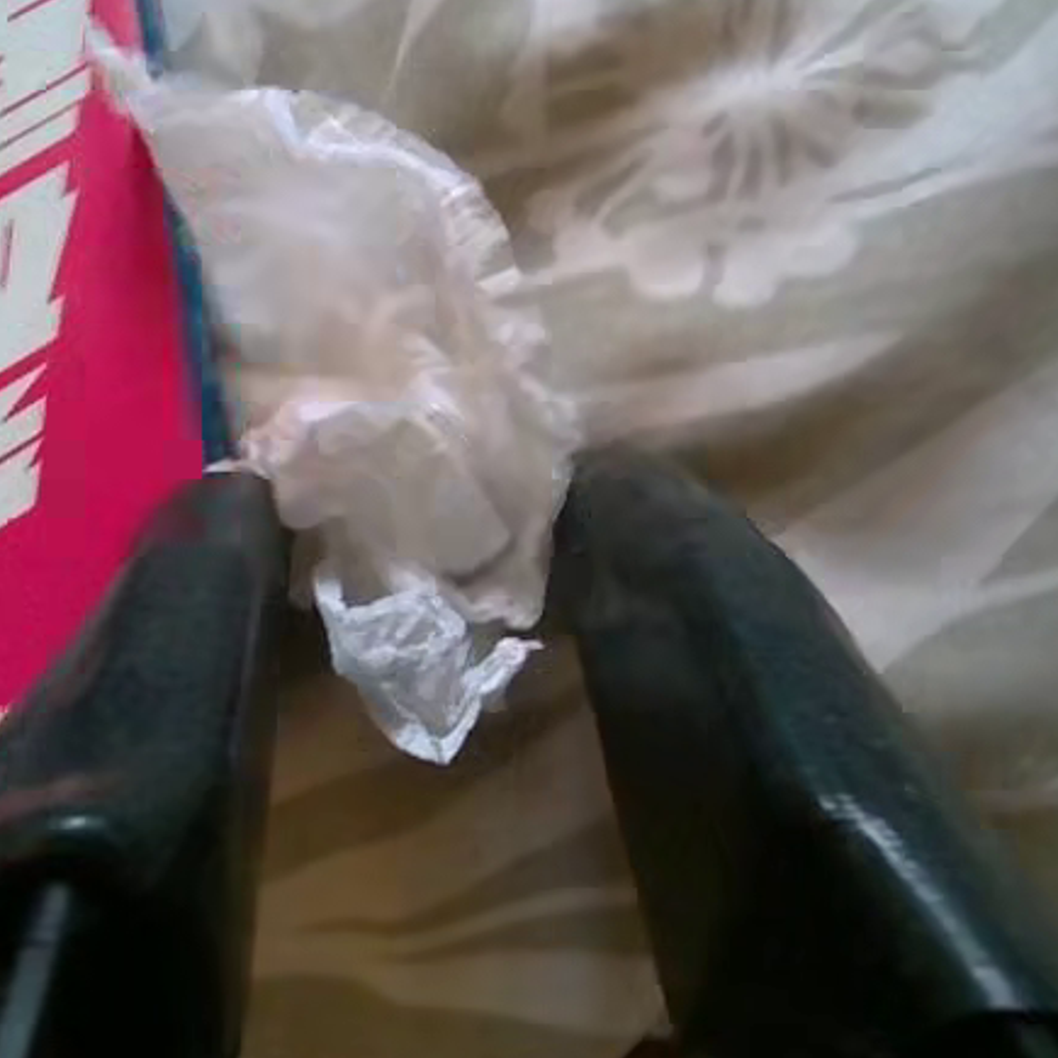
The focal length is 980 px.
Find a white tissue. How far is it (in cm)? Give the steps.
Pixel: (409, 434)
Endpoints: (243, 414), (523, 309)
Size in pixels = sqrt((523 - 243)^2 + (414 - 309)^2) = 299 px
True size ≈ 3.4 cm
Distance from the camera = focal length * true size / size in pixels = 980 * 3.4 / 299 = 11.1 cm
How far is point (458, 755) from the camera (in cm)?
9.7
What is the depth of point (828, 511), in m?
0.100
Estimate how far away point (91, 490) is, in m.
0.101
